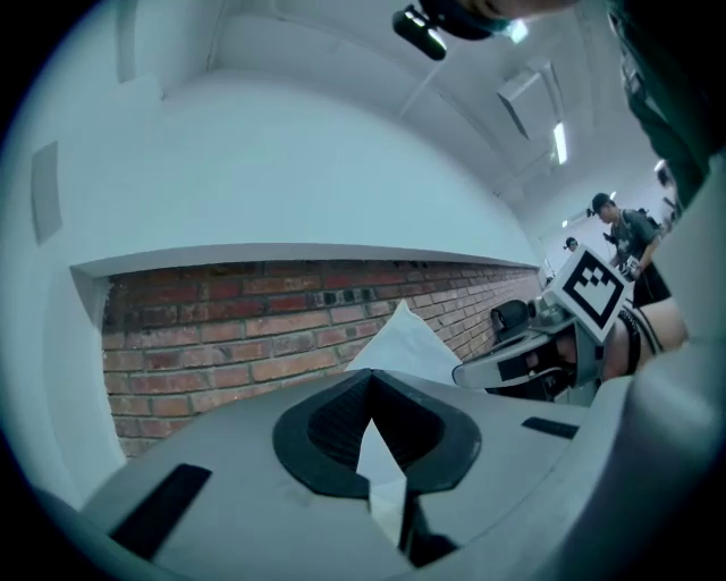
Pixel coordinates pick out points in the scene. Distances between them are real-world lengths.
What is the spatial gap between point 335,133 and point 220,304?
2.736ft

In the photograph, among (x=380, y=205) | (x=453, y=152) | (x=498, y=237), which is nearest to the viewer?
(x=380, y=205)

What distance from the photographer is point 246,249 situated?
34.4 cm

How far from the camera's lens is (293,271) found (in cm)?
50.1

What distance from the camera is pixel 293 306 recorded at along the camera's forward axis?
0.468 meters

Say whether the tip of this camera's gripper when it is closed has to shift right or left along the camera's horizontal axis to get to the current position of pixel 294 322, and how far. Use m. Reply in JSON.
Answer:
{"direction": "left", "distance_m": 0.211}

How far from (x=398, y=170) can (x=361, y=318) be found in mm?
731

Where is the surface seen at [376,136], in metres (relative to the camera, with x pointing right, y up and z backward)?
(0.055, 0.883, -0.799)

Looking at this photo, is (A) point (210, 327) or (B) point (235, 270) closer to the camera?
(A) point (210, 327)

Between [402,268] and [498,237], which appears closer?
[402,268]

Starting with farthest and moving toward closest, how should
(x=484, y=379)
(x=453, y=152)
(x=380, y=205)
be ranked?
(x=453, y=152) > (x=380, y=205) > (x=484, y=379)

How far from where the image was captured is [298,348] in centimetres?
43.7

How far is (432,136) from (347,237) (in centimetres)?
219.9

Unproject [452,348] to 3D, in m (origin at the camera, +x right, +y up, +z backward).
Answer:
(0.390, -0.276, -0.711)

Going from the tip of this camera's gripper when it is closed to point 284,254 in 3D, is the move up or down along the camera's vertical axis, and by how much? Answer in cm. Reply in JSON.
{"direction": "up", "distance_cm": 14.3}

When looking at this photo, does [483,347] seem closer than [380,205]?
No

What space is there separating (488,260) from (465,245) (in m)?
0.395

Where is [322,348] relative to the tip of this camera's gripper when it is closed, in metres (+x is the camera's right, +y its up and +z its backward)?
(-0.133, -0.119, -0.356)

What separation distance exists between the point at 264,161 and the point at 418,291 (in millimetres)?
738

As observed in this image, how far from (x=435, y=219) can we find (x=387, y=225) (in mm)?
328

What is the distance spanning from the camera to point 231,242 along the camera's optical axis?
11.99 inches

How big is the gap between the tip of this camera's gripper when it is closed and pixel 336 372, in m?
0.406

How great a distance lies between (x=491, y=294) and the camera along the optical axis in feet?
3.664

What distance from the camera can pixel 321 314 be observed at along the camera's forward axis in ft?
1.642

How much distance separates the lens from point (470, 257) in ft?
2.752

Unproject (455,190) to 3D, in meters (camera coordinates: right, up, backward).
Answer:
(0.662, 0.737, -1.089)

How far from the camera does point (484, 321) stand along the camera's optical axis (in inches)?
36.97
